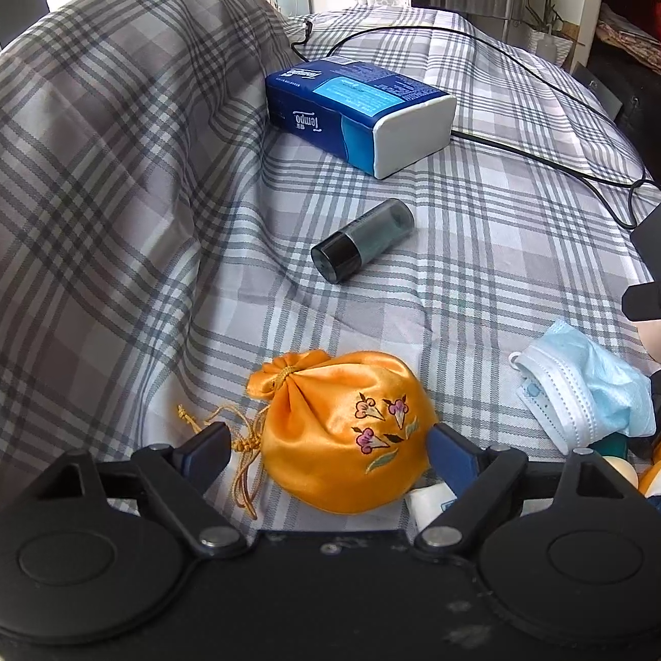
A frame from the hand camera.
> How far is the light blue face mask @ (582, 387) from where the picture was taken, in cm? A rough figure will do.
14 cm.
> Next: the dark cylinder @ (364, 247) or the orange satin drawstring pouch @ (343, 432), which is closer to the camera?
The orange satin drawstring pouch.
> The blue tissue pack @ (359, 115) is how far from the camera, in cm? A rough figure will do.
25 cm.
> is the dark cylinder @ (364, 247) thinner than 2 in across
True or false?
True.
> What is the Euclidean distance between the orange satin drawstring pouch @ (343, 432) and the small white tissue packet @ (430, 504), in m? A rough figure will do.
0.05 m.
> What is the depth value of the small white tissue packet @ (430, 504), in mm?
143 mm.
